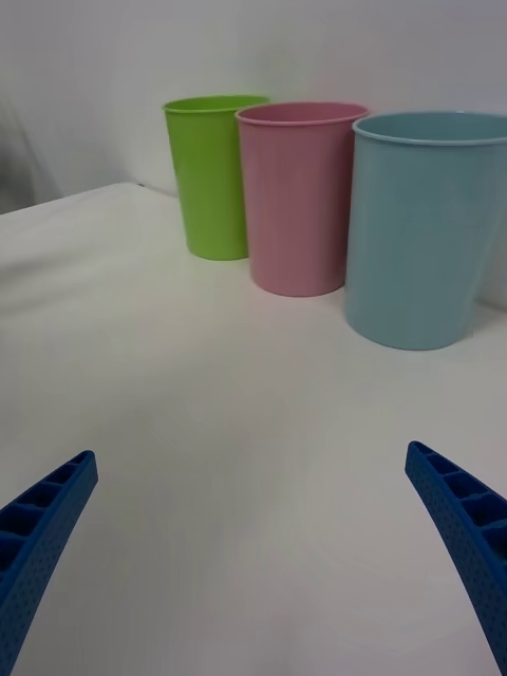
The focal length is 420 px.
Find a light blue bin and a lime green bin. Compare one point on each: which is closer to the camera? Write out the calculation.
Light blue bin: at (425, 214), depth ≈ 37.8 cm
Lime green bin: at (205, 142), depth ≈ 56.3 cm
Depths: 37.8 < 56.3
Answer: light blue bin
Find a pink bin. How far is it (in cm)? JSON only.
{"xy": [296, 174], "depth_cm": 47.4}
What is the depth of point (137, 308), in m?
0.57
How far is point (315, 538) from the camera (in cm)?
30.3
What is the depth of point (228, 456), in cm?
36.6
